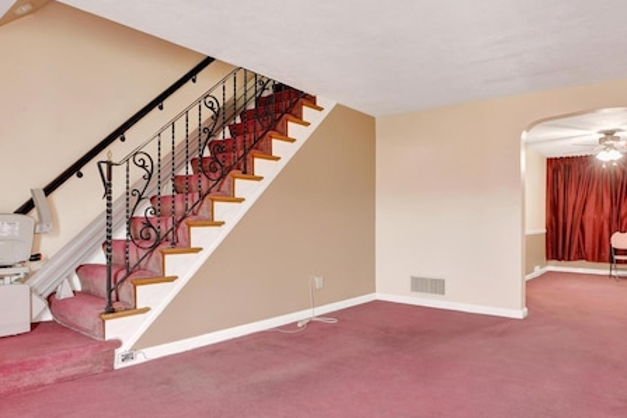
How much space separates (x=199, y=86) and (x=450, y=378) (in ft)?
13.4

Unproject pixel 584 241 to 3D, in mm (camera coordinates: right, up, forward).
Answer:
(5547, -675, 7989)

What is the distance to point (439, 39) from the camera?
10.2 ft

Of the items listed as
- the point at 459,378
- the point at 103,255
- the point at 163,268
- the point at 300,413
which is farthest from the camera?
the point at 103,255

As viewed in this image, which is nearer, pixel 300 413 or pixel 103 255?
pixel 300 413

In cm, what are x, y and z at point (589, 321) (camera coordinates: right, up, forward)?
(297, -121, 414)

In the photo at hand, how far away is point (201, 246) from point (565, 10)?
3219 millimetres

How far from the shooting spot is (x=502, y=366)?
2.89 meters

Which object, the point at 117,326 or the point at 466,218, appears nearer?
the point at 117,326

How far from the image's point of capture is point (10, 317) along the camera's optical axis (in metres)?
3.25

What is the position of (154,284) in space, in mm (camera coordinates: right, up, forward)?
(-1223, -595, 3362)

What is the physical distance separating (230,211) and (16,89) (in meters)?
1.97

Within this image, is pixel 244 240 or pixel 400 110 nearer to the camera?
pixel 244 240

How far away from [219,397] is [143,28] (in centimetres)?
253

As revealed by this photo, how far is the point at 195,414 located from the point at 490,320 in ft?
10.4

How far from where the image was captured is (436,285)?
4.93 metres

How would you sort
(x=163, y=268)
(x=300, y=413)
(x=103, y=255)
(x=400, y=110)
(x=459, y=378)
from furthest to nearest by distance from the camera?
(x=400, y=110) > (x=103, y=255) > (x=163, y=268) > (x=459, y=378) > (x=300, y=413)

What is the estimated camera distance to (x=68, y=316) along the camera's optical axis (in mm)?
3451

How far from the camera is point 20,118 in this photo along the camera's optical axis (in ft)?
12.3

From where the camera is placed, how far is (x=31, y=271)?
3.62 meters

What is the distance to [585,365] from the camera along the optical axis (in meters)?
2.87

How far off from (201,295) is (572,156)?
26.2 ft

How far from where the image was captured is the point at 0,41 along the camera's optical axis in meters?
3.70
